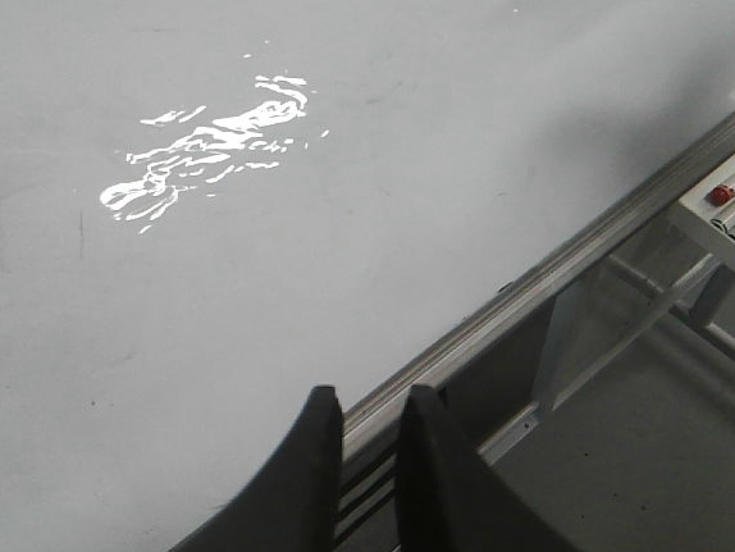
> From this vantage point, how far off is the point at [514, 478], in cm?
roughly 108.8 centimetres
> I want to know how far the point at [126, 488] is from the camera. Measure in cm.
roughly 25.1 centimetres
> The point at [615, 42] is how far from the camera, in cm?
roughly 32.1 centimetres
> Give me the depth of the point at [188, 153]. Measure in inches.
roughly 9.4 inches
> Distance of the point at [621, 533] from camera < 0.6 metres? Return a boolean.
false
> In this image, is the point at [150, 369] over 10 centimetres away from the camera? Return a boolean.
true
